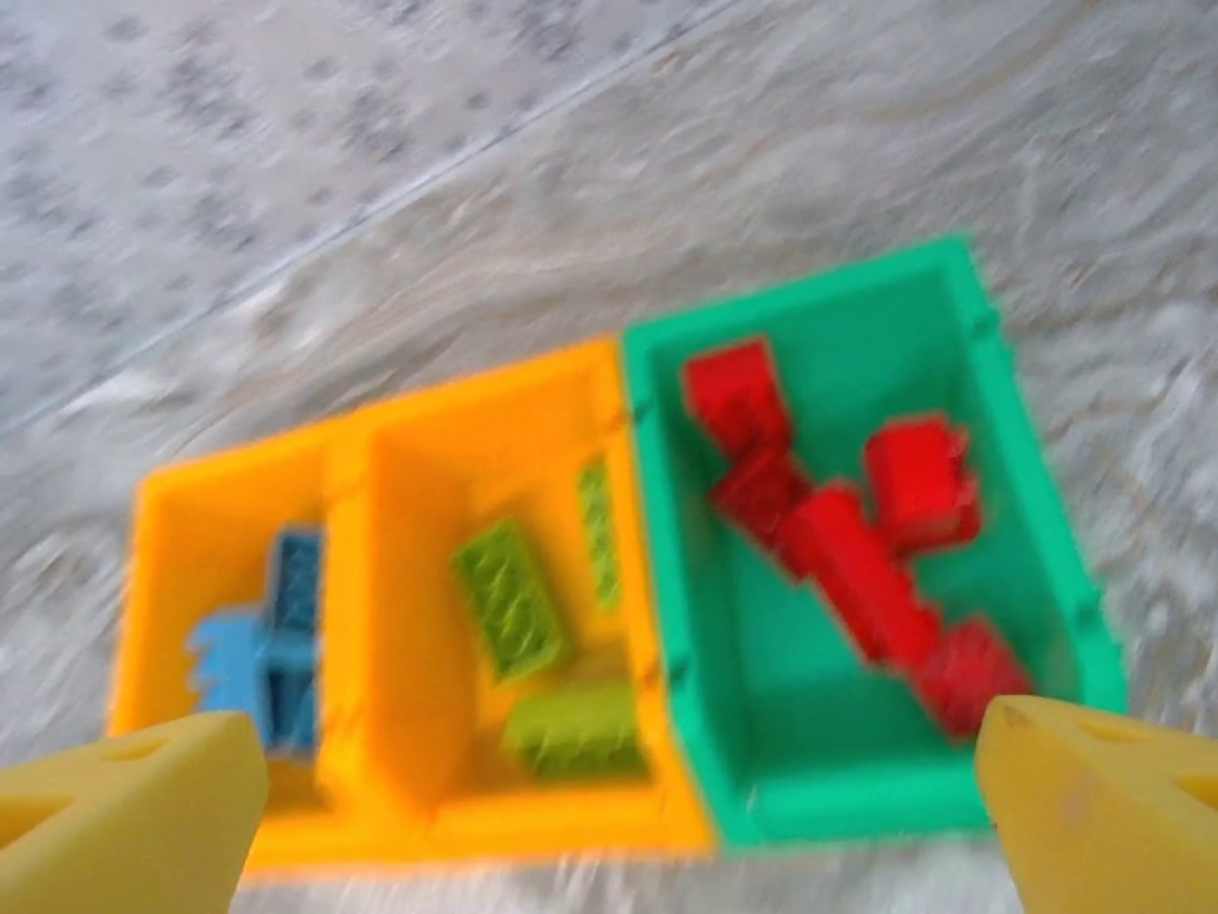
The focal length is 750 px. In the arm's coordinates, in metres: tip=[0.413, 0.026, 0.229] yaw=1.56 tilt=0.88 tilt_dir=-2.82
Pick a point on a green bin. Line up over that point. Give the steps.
Green bin: pixel (838, 798)
Going straight down, the gripper lands at: (828, 740)
Error right in the picture ≈ 0.006 m
Error up in the picture ≈ -0.018 m
Picture right, in the arm's axes = (cos(yaw), sin(yaw)) = (cos(1.56), sin(1.56)) = (0.011, 1.000)
Picture up, in the arm's axes = (-sin(yaw), cos(yaw)) = (-1.000, 0.011)
Move = error right × picture right + error up × picture up = 0.006 × (0.011, 1.000) + (-0.018) × (-1.000, 0.011) = (0.018, 0.006) m
Target = tip + move = (0.413, 0.026) + (0.018, 0.006) = (0.431, 0.032) m
Distance to move = √(0.018² + 0.006²) = 0.019 m
Already lined up (within 0.02 m)? 0.019 < 0.02, so yes
